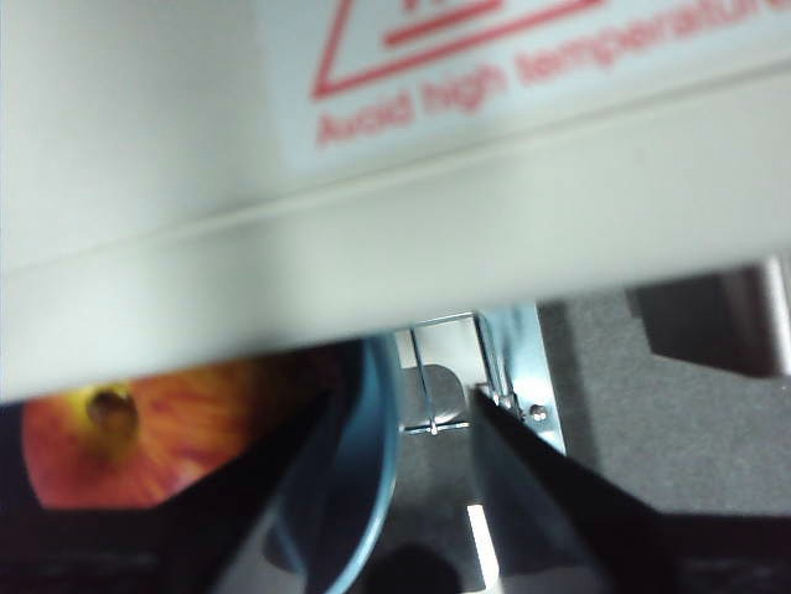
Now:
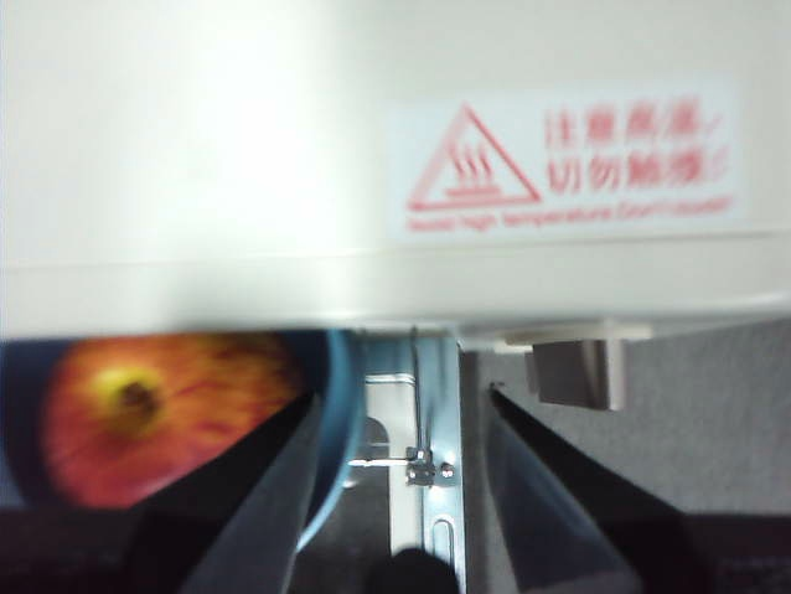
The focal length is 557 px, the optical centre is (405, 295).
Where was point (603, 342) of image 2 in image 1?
[757, 270]
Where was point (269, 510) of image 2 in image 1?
on the gripper
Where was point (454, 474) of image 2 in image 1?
[548, 416]
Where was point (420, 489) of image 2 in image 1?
hidden
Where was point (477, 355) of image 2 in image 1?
hidden
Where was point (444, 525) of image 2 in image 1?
hidden
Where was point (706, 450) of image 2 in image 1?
out of view
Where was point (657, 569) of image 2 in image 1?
on the gripper
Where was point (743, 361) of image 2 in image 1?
out of view
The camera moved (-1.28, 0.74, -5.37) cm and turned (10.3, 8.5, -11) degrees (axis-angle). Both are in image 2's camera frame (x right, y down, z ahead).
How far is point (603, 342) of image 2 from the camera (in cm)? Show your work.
In image 1: (757, 270)
Lens distortion: small
With the camera's turn undone = (757, 270) rotated by (-10.3, -8.5, 11) degrees = (645, 425)
Shift in y = 425 - 342 = 83 px
Pixels from centre = 425 - 295 = 130 px
Depth = (focal length * move down - pixels from centre * move ahead) / shift = (557 * 0.74 - 130 * (-5.37)) / 83 = (412.18 - (-698.1)) / 83 = 1110.28 / 83 = 13.4 cm
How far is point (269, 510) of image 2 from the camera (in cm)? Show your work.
In image 1: it moves with the camera, so can't triangulate
Depth ≈ 9.3 cm
